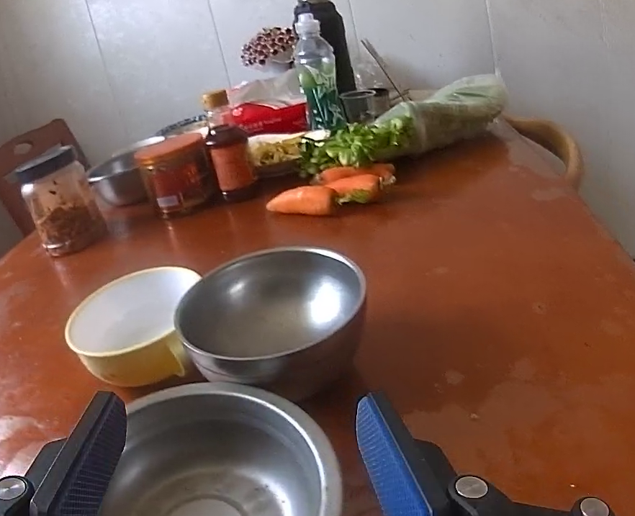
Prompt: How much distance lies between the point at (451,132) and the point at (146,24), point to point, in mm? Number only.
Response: 1035

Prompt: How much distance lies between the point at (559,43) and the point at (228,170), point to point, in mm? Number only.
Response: 1141

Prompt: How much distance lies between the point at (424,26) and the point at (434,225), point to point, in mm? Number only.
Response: 939

